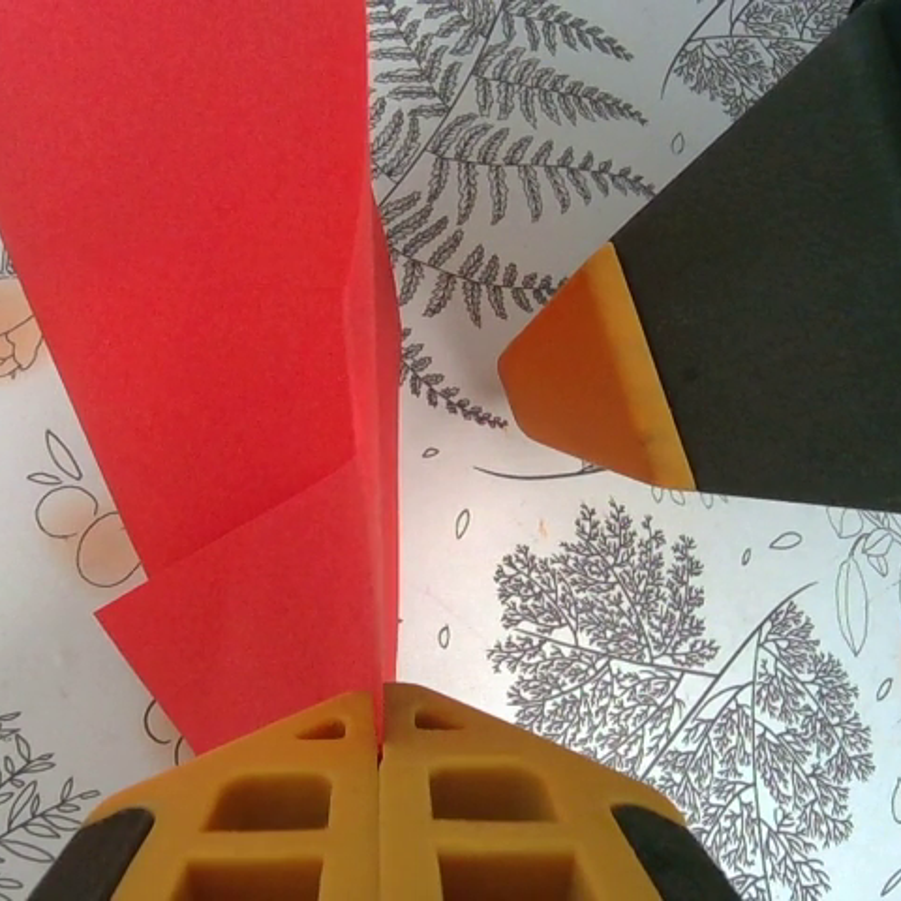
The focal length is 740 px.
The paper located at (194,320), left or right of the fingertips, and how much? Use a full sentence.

Measured sideways from the fingers, the position of the paper located at (194,320) is 0.029 m to the left.

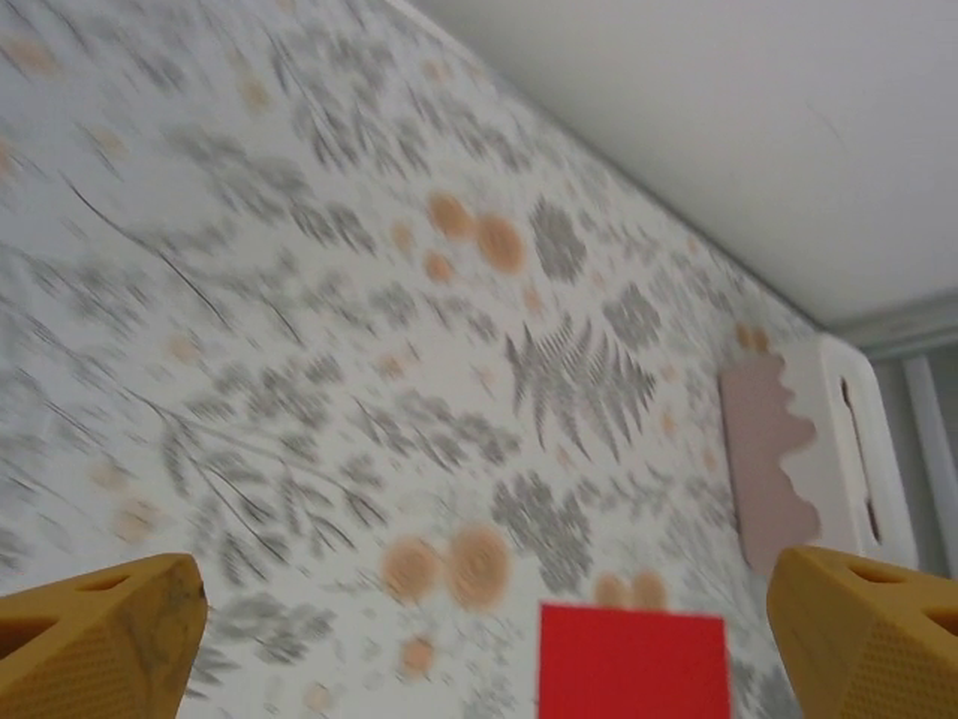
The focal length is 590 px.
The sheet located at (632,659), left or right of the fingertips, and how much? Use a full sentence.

Measured sideways from the fingers, the position of the sheet located at (632,659) is 0.094 m to the right.

